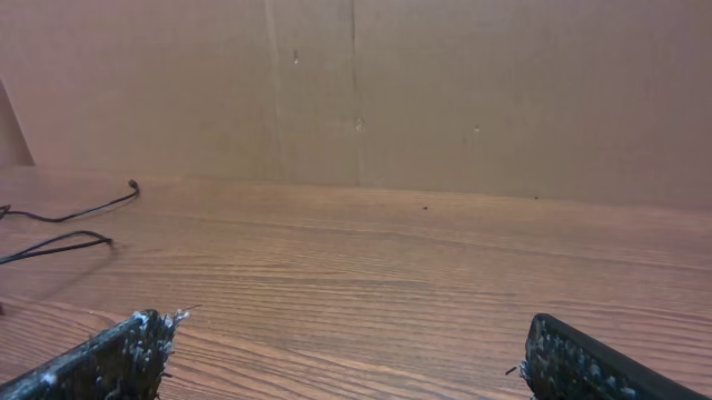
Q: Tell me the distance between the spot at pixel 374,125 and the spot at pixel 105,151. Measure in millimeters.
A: Approx. 614mm.
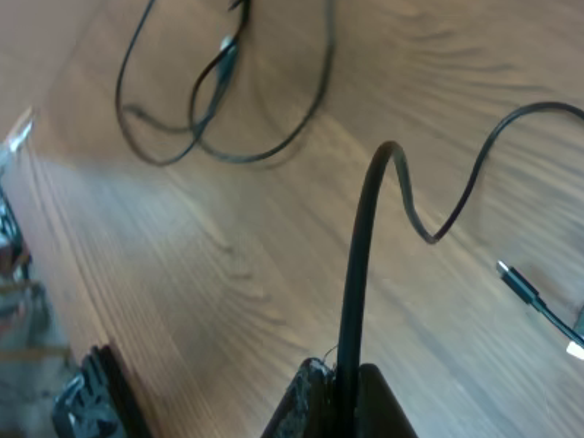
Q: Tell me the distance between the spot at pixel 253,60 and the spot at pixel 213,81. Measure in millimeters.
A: Approx. 59mm.
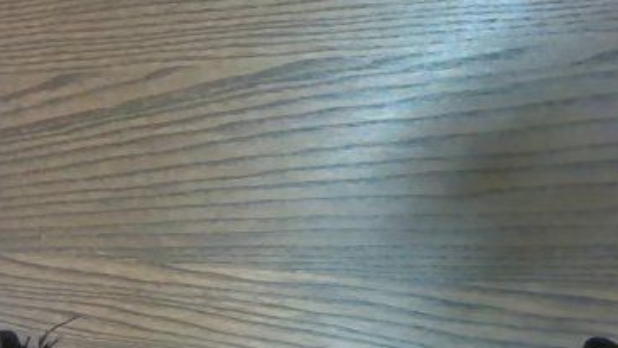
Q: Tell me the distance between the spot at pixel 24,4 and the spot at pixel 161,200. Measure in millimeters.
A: Approx. 153mm.
